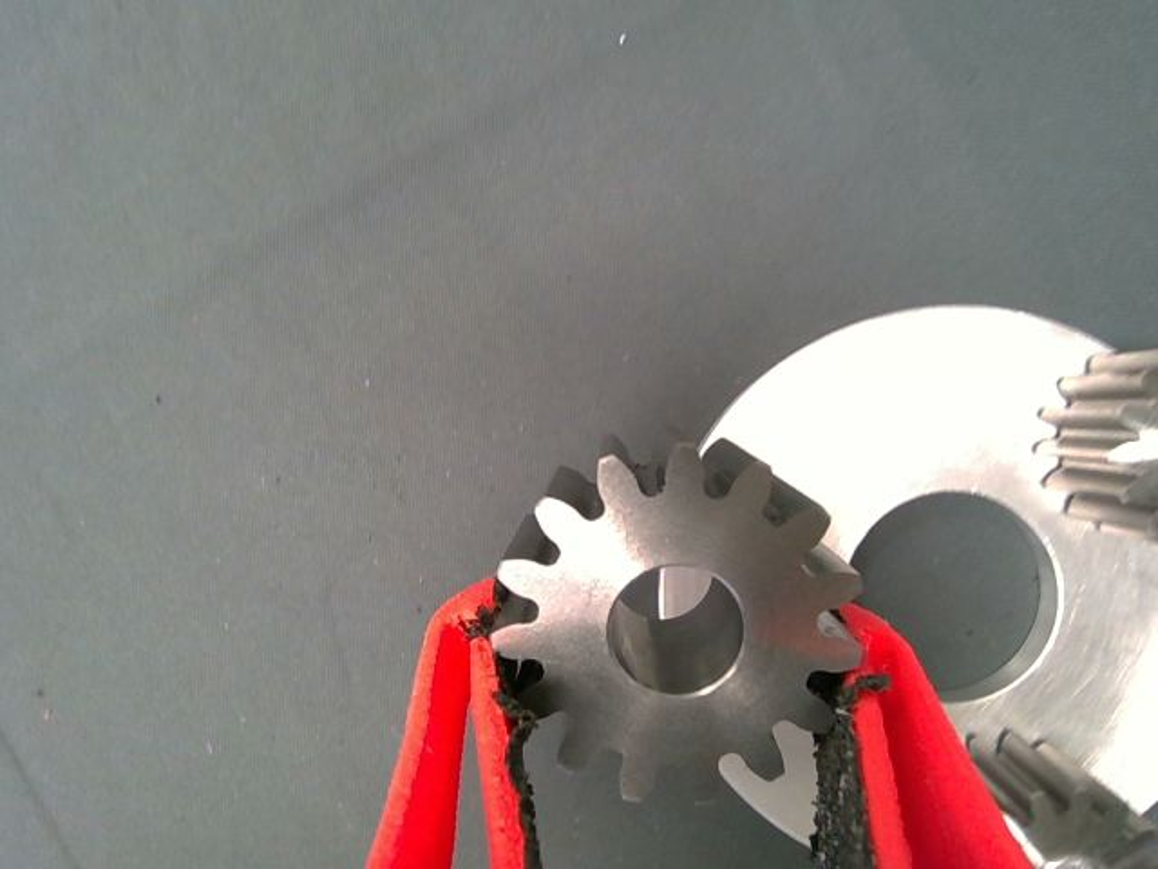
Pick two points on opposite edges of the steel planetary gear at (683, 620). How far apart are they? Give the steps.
Actual size: about 3.7 cm
Edges: (509, 623), (834, 618)
Apparent size = sqrt((834 - 509)^2 + (623 - 618)^2) = 325 px
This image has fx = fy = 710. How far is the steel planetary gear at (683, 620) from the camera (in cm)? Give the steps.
Depth = focal length * actual size / apparent size = 710 * 3.7 / 325 = 8.1 cm
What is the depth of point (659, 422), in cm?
17.1
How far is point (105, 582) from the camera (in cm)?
17.8
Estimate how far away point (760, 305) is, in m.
0.170
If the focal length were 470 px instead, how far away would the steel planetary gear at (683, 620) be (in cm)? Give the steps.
Depth = focal length * actual size / apparent size = 470 * 3.7 / 325 = 5.4 cm
